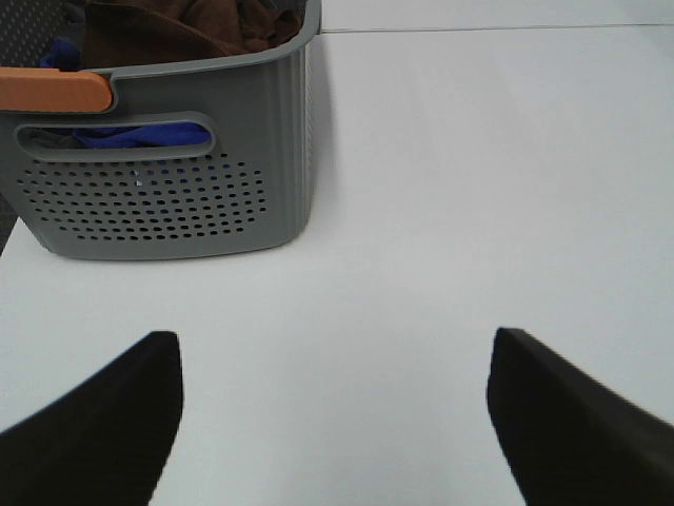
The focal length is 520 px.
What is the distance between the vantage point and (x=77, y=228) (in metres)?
0.399

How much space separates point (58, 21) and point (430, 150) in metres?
0.395

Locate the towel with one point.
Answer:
(201, 25)

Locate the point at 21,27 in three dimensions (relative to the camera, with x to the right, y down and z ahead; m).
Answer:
(-0.277, -0.178, 0.463)

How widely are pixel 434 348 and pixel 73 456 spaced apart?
33.8 centimetres

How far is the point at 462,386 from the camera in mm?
368

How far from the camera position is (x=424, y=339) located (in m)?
0.392

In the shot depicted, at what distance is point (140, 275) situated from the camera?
43.0cm

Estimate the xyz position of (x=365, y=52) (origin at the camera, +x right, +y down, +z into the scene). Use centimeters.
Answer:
(3.8, -22.0, 64.5)

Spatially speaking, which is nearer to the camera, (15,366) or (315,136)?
(15,366)

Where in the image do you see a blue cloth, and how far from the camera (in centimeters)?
[138, 136], 33.0 centimeters

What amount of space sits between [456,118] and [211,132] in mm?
318

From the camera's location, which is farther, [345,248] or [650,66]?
[650,66]

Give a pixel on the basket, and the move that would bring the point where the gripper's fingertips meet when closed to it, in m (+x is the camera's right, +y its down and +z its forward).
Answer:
[170,201], offset (-0.120, -0.052, 0.258)

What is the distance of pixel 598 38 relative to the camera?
66.4 centimetres

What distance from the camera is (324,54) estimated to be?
641 mm

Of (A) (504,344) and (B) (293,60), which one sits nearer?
(A) (504,344)

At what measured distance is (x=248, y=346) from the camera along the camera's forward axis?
1.276 ft

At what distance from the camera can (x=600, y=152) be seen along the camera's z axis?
526 mm

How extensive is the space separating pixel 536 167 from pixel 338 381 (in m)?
0.294
